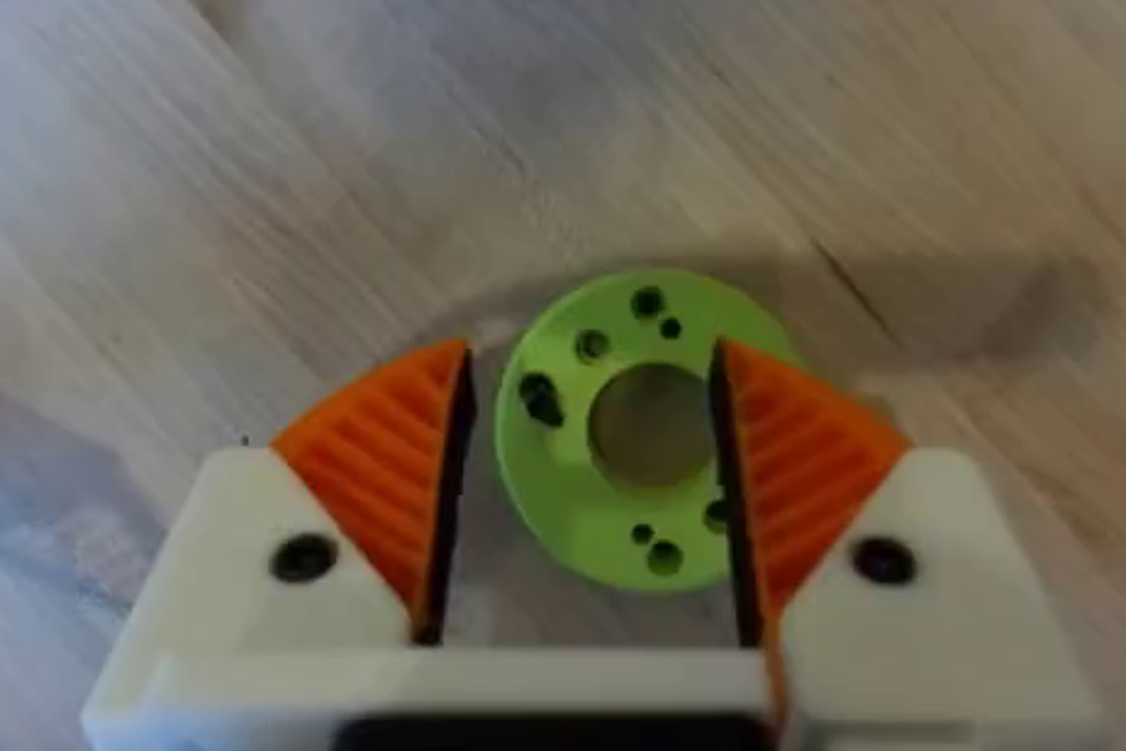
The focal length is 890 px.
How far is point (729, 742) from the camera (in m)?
0.10
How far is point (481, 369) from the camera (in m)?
0.26
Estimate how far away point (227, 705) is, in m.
0.12
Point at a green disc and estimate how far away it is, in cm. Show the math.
Position in the image: (630, 462)
Opposite edges: (583, 574), (681, 272)
Size in pixels = sqrt((681 - 583)^2 + (574 - 272)^2) = 318 px
Real size: about 8.6 cm
Distance from the camera = focal length * real size / size in pixels = 890 * 8.6 / 318 = 24.1 cm
